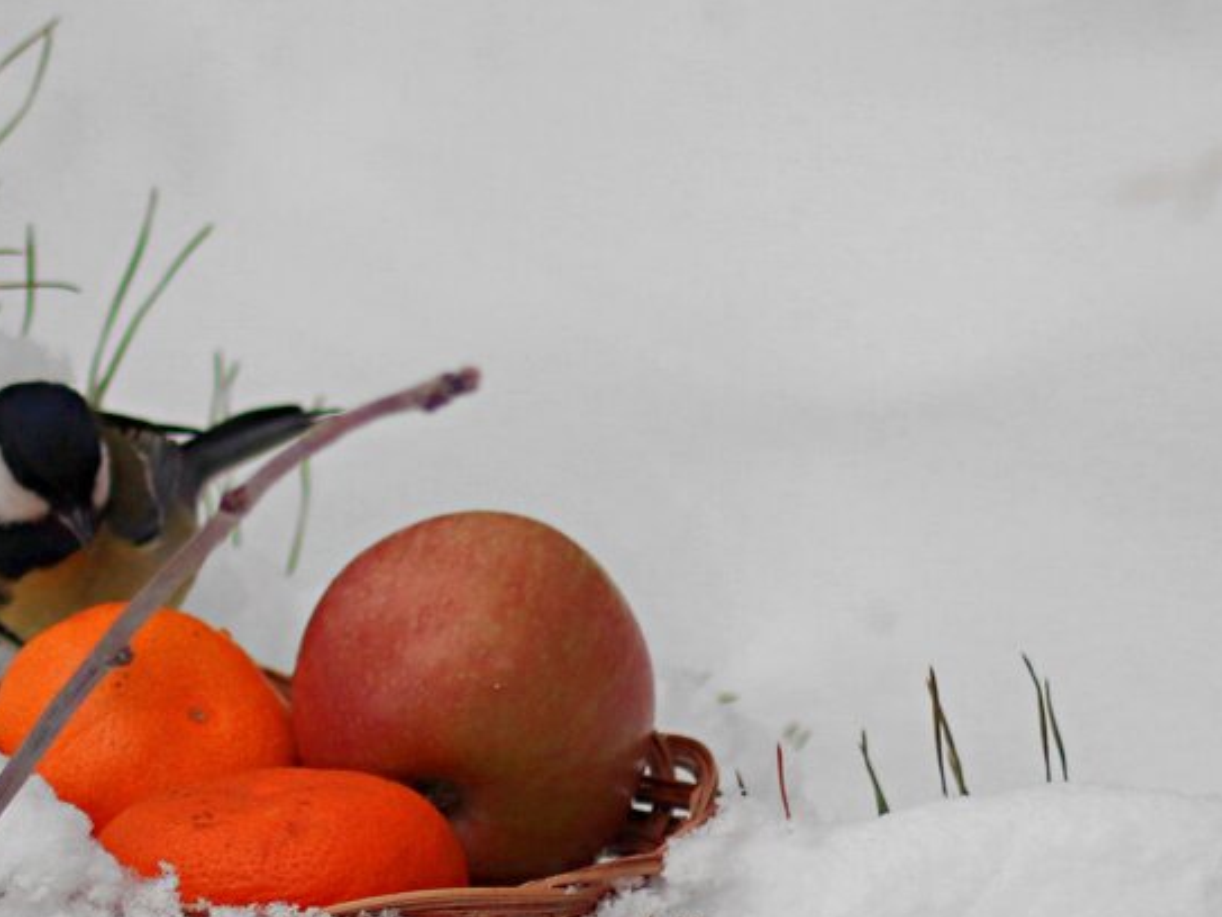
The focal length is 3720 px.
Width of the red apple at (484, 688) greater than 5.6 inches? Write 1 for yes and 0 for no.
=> 0
